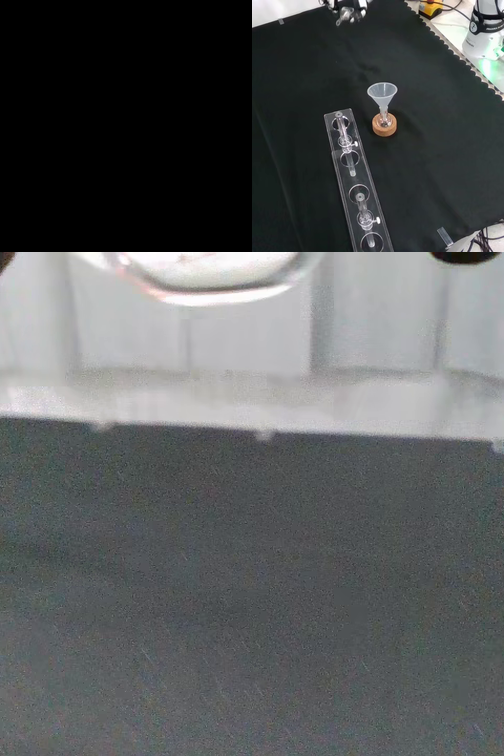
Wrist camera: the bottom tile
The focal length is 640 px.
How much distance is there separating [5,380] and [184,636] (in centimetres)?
79.0

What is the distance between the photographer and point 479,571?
495mm

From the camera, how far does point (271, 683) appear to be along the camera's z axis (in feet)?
1.303

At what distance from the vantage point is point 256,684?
39.7 cm

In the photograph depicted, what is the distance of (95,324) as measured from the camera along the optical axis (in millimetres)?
985

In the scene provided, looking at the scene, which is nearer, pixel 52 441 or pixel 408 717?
pixel 408 717

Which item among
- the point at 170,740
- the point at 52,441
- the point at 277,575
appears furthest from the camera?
the point at 52,441

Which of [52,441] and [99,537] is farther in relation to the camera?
[52,441]

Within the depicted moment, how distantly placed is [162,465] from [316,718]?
0.427m

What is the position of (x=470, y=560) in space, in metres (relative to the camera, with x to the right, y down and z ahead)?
(0.174, 0.045, 0.510)

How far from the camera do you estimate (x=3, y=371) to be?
1.078m

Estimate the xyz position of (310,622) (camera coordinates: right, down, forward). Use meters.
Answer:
(0.041, 0.083, 0.449)

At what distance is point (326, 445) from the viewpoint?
0.768 m

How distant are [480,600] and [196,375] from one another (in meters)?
0.619

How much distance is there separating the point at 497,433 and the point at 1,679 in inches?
27.01

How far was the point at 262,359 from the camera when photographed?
91.8 centimetres

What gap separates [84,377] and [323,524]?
599mm

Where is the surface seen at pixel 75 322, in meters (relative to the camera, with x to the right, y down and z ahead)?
(-0.269, -0.279, 0.994)

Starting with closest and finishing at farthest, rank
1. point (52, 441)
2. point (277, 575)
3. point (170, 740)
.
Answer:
point (170, 740) < point (277, 575) < point (52, 441)

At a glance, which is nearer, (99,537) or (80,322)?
(99,537)

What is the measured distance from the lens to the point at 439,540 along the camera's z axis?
0.543 m

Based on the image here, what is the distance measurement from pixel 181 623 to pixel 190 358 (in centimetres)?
58.2

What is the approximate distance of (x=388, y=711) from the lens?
37.0 centimetres
